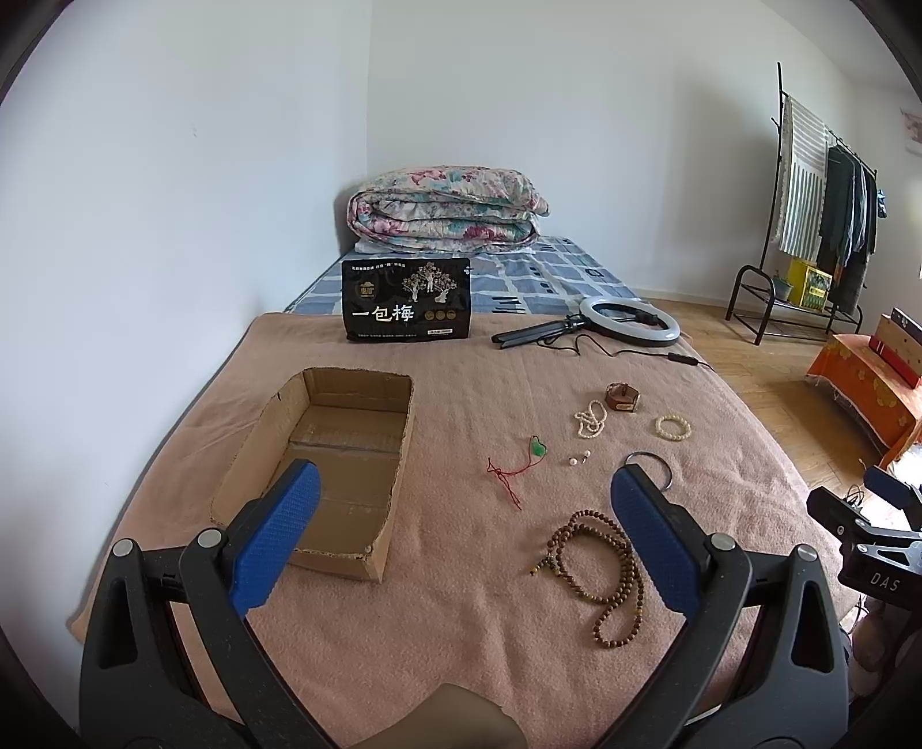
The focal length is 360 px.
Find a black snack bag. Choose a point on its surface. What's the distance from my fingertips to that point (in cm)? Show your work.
Where the fingertips would meet: at (461, 456), depth ≈ 13.1 cm
Black snack bag: at (407, 300), depth ≈ 63.2 cm
Forward = object depth − fingertip depth = 63.2 − 13.1 = 50.1 cm
Right of the fingertips ≈ -10.0 cm
Down from the fingertips ≈ -14.9 cm
Straight-line distance = √(forward² + right² + down²) = √(50.1² + (-10.0)² + (-14.9)²) = 53.2 cm
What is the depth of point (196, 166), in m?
0.408
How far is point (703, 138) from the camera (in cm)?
136.5
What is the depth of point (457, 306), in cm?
65.1
